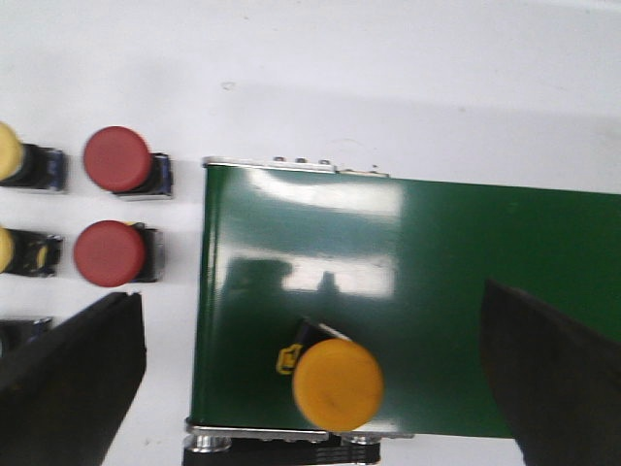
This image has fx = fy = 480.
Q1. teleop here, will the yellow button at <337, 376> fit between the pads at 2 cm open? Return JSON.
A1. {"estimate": false}

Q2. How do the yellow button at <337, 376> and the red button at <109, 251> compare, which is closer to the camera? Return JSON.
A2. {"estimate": "yellow button"}

